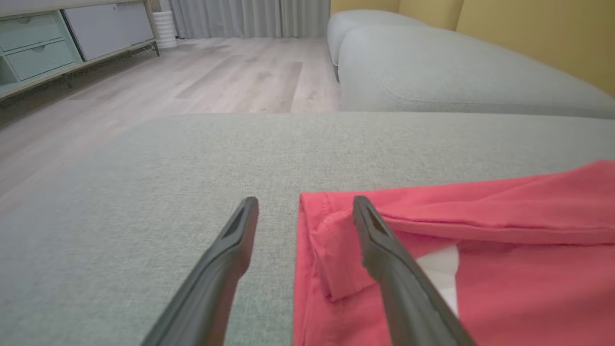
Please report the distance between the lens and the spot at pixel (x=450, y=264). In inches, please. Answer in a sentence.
The spot at pixel (x=450, y=264) appears at a camera distance of 5.1 in.
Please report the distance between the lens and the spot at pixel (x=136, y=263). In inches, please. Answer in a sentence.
The spot at pixel (x=136, y=263) appears at a camera distance of 5.9 in.
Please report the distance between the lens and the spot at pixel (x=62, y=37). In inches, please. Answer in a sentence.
The spot at pixel (x=62, y=37) appears at a camera distance of 56.9 in.
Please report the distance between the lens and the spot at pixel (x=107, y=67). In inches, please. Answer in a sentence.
The spot at pixel (x=107, y=67) appears at a camera distance of 84.1 in.
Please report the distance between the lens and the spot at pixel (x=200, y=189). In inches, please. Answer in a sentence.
The spot at pixel (x=200, y=189) appears at a camera distance of 8.0 in.
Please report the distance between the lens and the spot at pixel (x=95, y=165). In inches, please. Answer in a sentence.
The spot at pixel (x=95, y=165) appears at a camera distance of 10.0 in.
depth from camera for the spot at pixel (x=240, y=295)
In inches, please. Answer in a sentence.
The camera sees the spot at pixel (x=240, y=295) at a depth of 5.1 in.
